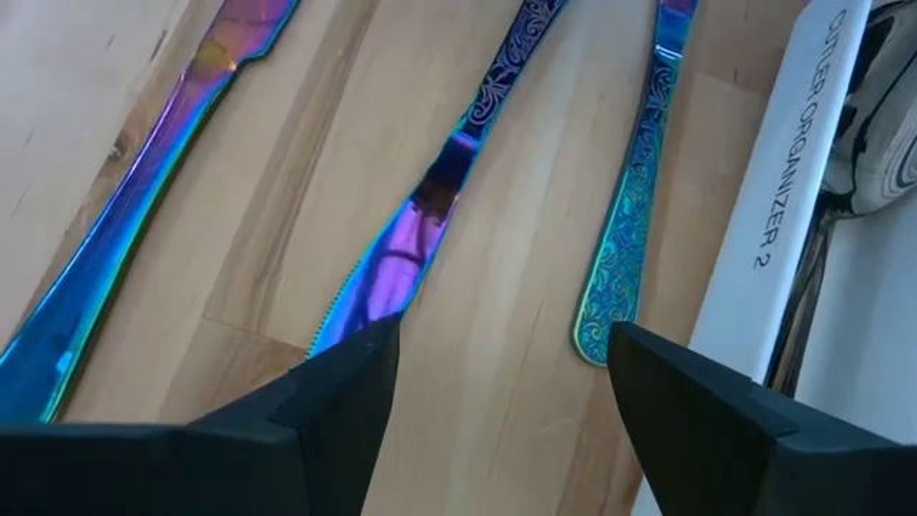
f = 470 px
> If this photo were flipped upside down, would the knife located at (380, 287) appear above the patterned handle located at (517, 35)?
yes
> From the camera's view, which side of the knife located at (380, 287) should you push, right or left, to slide it away from the embossed rainbow handle located at (609, 301)?
right
> From the camera's view, to catch the embossed rainbow handle located at (609, 301) before it topples sideways into the knife located at (380, 287), put the support on its right or left side?
left
